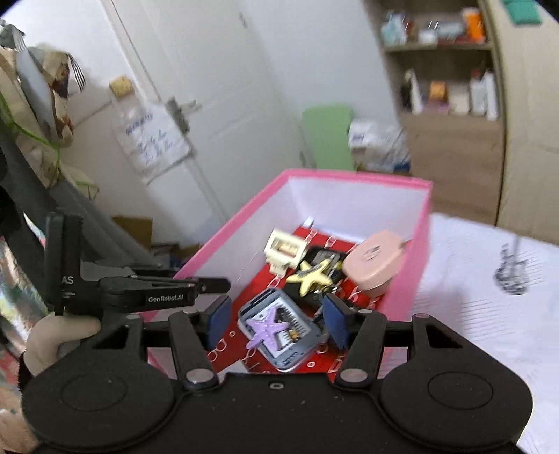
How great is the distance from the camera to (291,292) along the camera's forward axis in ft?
1.004

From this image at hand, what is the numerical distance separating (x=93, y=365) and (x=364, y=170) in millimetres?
1531

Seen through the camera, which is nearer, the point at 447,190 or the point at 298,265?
the point at 298,265

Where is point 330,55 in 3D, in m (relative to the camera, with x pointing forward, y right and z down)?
(1.229, 0.331, -1.071)

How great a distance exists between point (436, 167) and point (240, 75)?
1.221 meters

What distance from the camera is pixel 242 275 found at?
0.335 metres

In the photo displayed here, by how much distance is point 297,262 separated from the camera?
1.038 ft

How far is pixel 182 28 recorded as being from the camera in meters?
1.028

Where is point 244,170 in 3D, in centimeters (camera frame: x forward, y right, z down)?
(153.3, -17.7, -40.7)

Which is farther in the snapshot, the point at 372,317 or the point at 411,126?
the point at 411,126

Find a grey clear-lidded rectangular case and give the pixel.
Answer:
(304, 330)

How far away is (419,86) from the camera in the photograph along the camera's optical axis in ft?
3.044

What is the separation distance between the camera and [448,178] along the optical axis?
971mm

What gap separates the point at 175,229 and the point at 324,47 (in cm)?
135.1

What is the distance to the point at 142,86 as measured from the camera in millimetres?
1004

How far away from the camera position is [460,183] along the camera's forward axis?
93.4 centimetres

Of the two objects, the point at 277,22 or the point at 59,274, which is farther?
the point at 277,22

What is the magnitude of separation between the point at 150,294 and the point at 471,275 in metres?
0.349
